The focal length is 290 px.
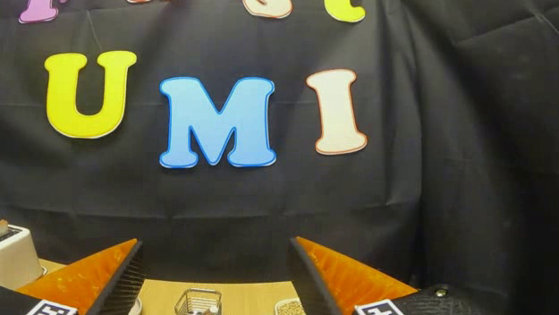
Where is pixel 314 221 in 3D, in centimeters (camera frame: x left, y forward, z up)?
(-10.1, 79.0, -20.1)

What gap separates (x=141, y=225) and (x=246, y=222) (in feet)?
0.923

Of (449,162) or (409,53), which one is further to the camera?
(409,53)

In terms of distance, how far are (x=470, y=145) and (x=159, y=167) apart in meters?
0.823

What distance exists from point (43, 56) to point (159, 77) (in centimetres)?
41.4

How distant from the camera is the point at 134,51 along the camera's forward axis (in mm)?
698

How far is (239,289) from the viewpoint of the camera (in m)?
0.611

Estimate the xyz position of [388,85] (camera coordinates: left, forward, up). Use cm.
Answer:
(-34.5, 83.7, 24.0)

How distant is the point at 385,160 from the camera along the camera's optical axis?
0.828m

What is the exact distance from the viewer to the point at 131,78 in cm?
69.9

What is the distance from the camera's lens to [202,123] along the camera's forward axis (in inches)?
29.00

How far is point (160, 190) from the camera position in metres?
0.718

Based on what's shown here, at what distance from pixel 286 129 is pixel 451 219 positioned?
21.69 inches

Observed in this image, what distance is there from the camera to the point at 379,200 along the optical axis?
32.24 inches

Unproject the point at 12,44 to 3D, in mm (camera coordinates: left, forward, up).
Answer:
(870, 594, 416)

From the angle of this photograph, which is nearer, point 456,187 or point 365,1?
point 456,187

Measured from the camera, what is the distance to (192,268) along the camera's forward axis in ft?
2.407

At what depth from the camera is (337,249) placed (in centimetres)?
79.8

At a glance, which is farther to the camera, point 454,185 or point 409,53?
point 409,53

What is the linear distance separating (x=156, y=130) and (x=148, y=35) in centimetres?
32.3

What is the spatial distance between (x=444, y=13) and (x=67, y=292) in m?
0.986
